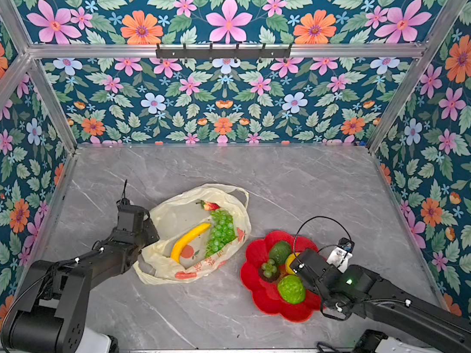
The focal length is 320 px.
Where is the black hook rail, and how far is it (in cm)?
(264, 54), 93.0 cm
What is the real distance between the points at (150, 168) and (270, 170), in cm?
44.2
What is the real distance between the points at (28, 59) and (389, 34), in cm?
107.0
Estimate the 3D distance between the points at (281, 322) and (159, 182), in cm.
59.3
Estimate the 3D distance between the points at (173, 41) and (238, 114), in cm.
35.6
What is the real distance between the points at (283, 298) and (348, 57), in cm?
75.4
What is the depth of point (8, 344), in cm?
44.7
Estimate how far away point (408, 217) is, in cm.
107.0
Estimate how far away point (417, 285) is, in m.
0.892
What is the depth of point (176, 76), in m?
1.043
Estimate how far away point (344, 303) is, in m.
0.568
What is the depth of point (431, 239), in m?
0.961
